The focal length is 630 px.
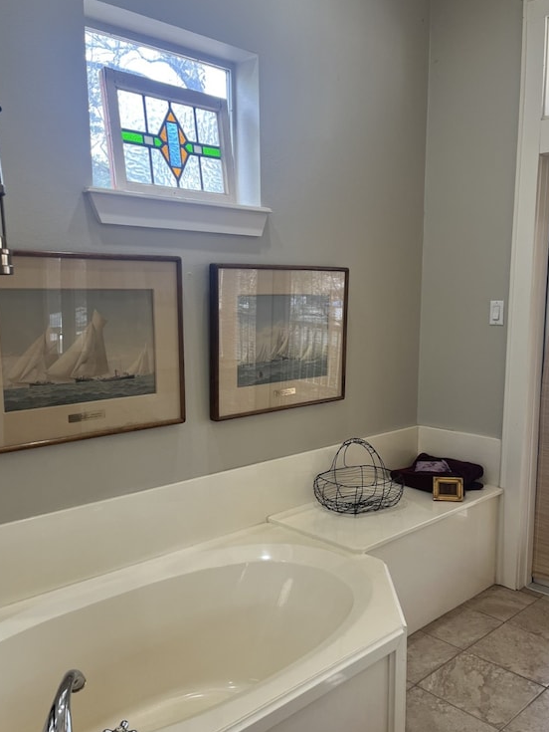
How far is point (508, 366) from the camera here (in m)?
2.91

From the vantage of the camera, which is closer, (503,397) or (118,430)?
(118,430)

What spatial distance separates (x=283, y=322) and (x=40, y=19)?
1296mm

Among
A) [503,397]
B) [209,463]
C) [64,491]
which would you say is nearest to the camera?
[64,491]

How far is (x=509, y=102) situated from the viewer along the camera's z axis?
112 inches

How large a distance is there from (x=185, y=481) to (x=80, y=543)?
43cm

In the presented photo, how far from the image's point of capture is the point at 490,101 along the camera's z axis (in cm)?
292

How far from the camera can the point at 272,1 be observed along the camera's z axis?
2405 millimetres

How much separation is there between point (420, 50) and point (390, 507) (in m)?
2.15

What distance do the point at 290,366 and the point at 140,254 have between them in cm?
81

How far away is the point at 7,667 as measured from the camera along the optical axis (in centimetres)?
168

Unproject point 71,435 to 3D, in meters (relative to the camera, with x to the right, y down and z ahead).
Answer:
(-0.63, 0.22, 1.97)

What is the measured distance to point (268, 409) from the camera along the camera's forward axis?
2533 mm

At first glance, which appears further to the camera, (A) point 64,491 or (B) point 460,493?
(B) point 460,493

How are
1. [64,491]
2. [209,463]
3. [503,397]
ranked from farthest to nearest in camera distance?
[503,397] → [209,463] → [64,491]

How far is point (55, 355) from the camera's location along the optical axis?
6.30ft

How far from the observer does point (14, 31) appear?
1.78 meters

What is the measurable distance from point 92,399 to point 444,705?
1559mm

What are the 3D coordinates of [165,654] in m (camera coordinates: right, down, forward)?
(-0.35, 0.93, 2.01)

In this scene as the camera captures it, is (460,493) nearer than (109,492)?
No

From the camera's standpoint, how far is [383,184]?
2955 mm

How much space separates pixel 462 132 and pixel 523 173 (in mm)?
393

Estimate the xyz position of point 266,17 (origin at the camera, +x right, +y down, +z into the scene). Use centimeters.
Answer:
(-3, -129, 239)
